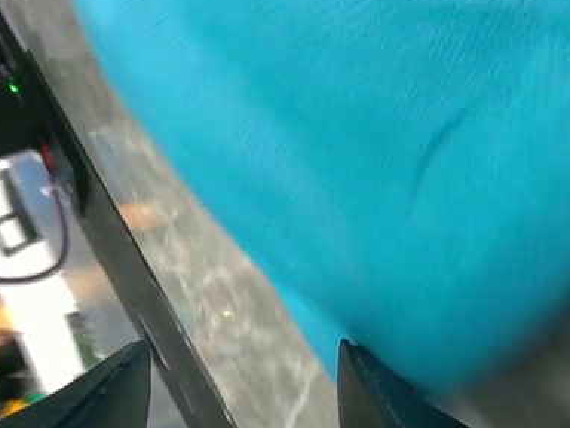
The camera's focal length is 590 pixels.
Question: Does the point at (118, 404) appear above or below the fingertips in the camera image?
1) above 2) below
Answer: 2

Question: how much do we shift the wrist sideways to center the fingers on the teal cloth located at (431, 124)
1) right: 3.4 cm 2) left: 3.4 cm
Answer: 1

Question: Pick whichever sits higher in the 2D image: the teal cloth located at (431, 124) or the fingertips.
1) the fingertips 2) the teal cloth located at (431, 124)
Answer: 2

